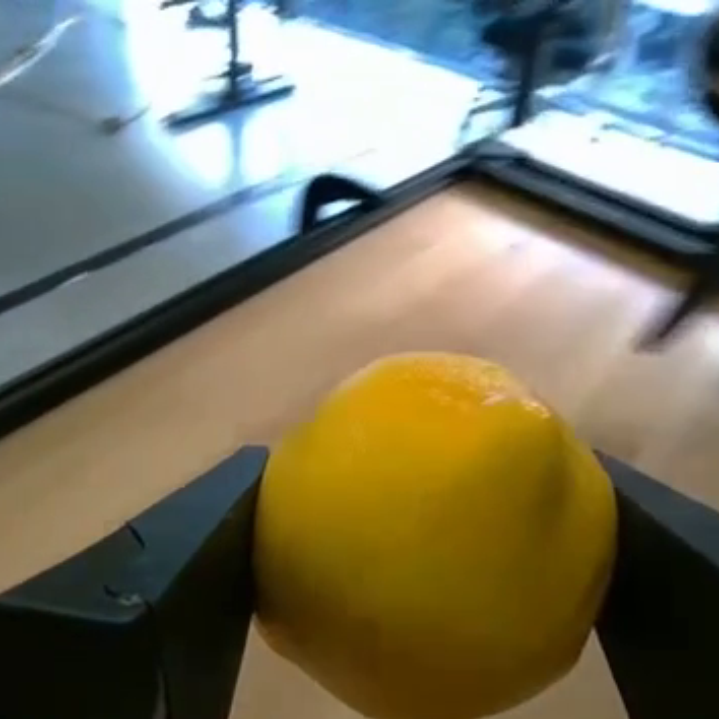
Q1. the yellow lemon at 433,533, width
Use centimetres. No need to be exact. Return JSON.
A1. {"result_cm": 5}

